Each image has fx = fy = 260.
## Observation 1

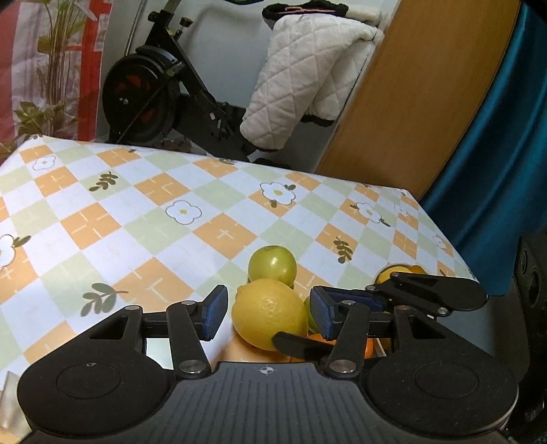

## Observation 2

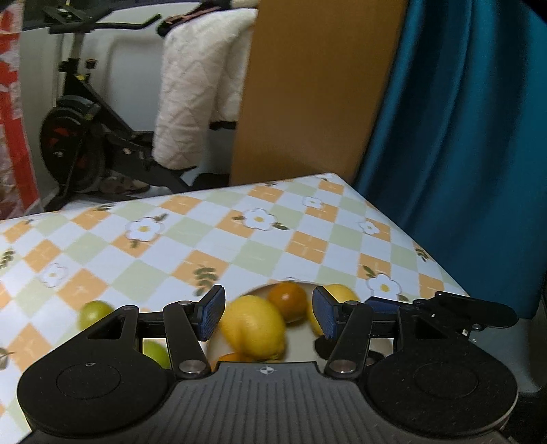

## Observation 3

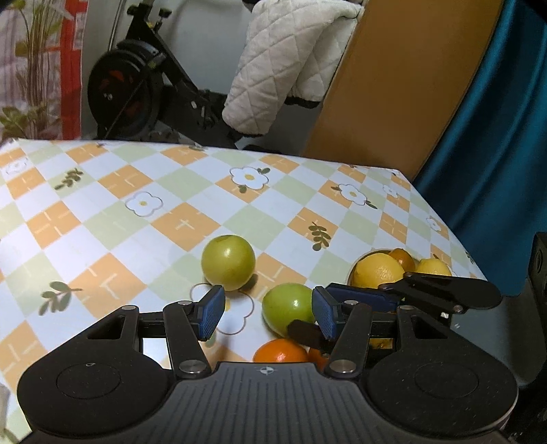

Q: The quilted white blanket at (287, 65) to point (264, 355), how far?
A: Approx. 0.69 metres.
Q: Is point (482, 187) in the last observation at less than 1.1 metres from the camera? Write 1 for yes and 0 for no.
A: 1
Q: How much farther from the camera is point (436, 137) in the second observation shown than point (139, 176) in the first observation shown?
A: 0.12 metres.
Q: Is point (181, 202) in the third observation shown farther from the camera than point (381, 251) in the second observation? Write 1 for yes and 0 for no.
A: 0
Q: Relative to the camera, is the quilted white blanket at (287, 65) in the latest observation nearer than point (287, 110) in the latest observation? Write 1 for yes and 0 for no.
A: 1
